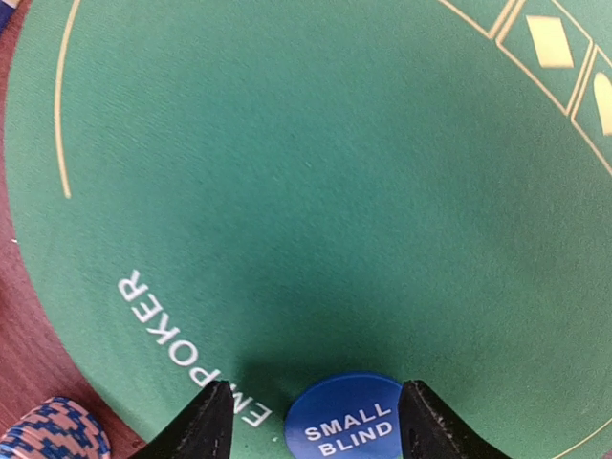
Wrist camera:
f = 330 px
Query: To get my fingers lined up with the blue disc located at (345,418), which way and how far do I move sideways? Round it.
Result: 1 cm to the right, approximately.
